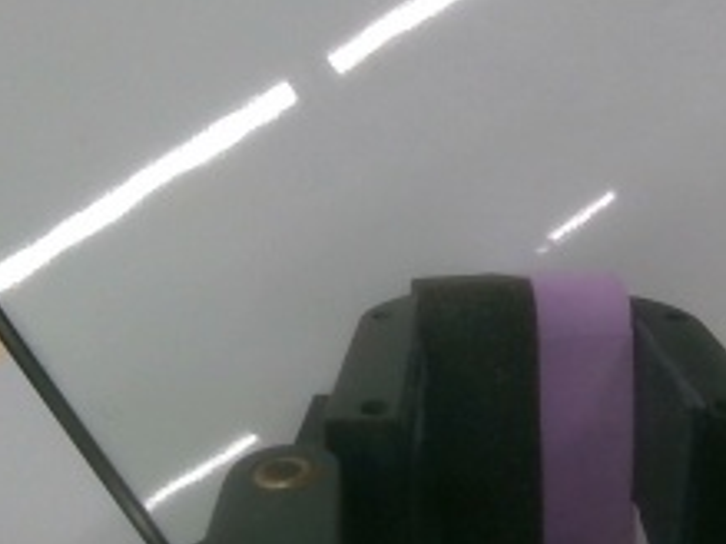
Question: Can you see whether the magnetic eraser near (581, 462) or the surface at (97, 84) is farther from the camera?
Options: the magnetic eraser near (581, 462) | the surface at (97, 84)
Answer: the surface at (97, 84)

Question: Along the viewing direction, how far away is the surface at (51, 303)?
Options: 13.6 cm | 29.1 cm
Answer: 13.6 cm

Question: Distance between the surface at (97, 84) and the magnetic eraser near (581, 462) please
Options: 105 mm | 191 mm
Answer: 105 mm

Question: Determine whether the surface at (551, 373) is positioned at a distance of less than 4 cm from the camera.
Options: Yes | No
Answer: No

